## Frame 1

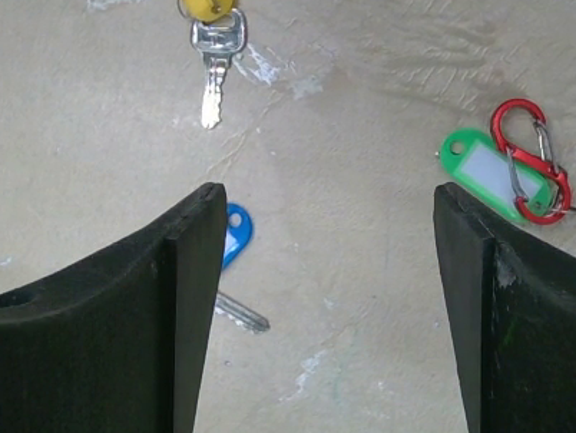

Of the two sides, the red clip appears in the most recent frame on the right.
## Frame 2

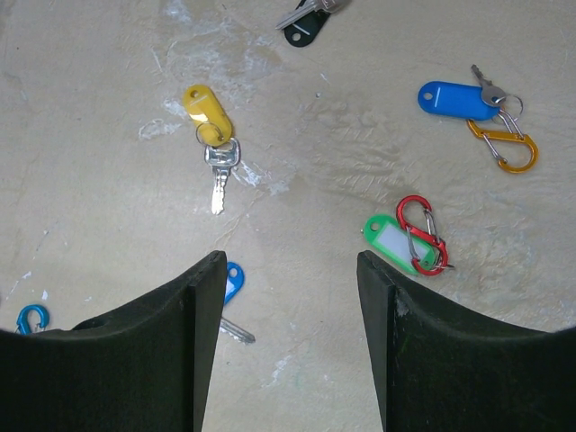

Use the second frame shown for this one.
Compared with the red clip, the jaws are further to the left in the image.
